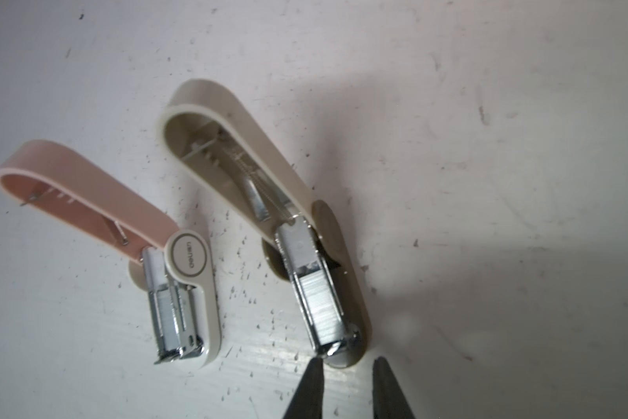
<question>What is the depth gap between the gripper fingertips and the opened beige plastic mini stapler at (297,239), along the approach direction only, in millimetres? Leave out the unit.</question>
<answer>32</answer>
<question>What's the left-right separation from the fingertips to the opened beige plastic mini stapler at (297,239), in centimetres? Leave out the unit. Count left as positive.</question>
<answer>1.9</answer>
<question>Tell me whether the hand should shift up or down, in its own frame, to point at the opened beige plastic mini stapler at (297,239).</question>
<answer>up</answer>
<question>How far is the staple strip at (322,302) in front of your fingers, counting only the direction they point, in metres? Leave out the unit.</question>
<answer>0.021</answer>
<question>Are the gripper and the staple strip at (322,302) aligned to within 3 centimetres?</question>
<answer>Yes.</answer>
